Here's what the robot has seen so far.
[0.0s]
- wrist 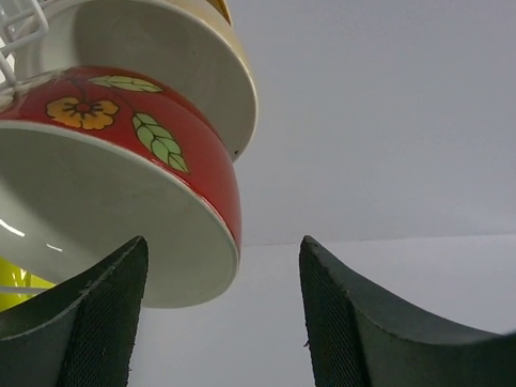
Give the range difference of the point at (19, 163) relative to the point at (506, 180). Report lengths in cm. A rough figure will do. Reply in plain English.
Around -65 cm, I think.
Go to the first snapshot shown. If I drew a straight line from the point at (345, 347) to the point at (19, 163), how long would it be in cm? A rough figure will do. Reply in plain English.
It comes to 15 cm.
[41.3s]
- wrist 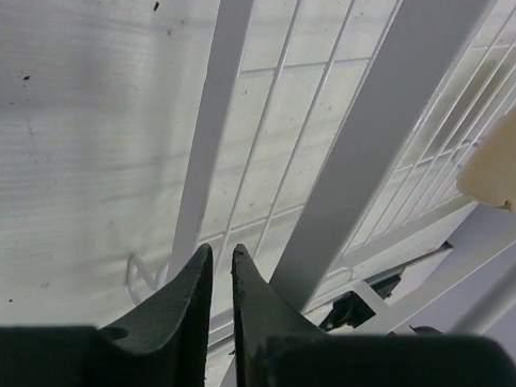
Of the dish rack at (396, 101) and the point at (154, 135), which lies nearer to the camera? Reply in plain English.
The closer one is the dish rack at (396, 101).
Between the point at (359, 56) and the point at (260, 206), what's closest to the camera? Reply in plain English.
The closer one is the point at (359, 56).
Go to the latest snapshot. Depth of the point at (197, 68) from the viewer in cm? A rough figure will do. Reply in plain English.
18 cm, roughly.
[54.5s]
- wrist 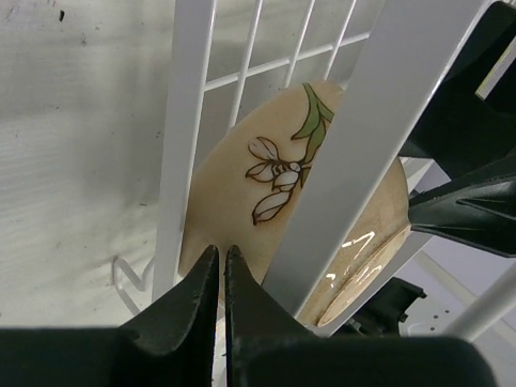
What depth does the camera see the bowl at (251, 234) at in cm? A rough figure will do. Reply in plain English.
It's 15 cm away.
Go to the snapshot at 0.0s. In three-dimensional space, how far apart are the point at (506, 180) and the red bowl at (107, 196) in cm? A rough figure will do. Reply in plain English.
Estimated: 84 cm.
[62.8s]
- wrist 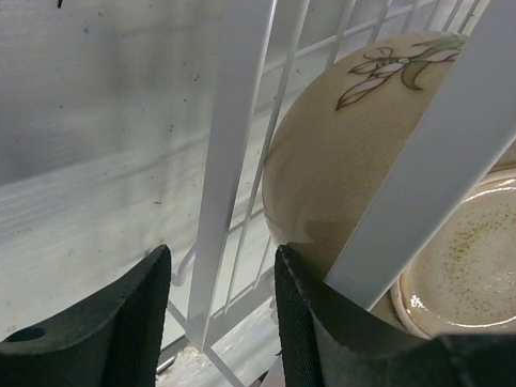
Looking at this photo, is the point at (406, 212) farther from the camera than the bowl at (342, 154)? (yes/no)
no
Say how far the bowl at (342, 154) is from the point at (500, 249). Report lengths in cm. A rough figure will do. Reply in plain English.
Around 6 cm, point to point.
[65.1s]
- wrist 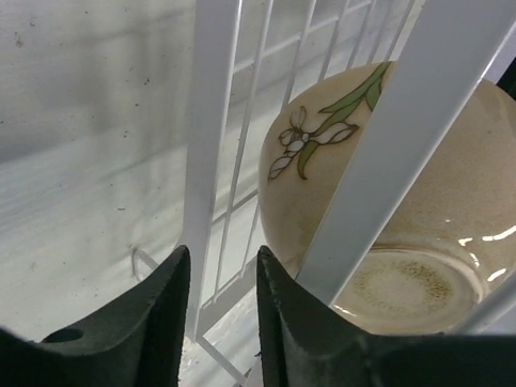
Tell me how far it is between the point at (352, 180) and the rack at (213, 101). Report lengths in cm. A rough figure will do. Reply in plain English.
roughly 5 cm
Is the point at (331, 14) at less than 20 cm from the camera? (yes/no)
no
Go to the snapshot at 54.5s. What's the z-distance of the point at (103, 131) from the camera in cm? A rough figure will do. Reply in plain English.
Roughly 17 cm.
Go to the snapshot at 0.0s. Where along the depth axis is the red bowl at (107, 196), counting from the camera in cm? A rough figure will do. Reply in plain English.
Somewhere near 19 cm.
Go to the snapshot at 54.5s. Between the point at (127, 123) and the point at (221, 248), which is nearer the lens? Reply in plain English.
The point at (221, 248) sits closer.
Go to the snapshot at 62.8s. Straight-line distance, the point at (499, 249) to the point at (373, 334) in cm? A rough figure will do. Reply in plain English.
8 cm
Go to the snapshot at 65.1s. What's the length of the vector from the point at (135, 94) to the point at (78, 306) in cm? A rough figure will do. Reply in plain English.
approx 13 cm
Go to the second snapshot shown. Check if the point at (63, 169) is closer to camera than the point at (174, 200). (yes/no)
yes
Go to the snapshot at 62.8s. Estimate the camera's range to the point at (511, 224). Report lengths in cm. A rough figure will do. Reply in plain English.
Close to 13 cm.
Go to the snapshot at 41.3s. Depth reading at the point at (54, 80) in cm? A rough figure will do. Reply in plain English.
I'd say 15 cm.
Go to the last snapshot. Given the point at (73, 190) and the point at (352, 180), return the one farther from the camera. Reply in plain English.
The point at (73, 190) is deeper.
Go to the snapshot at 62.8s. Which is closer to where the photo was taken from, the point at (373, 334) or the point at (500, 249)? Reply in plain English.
Going with the point at (373, 334).
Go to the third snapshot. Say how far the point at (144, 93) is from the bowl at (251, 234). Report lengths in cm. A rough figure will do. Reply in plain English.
Approximately 8 cm.
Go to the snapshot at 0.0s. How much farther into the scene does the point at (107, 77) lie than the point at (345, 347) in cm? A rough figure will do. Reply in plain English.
5 cm, approximately.
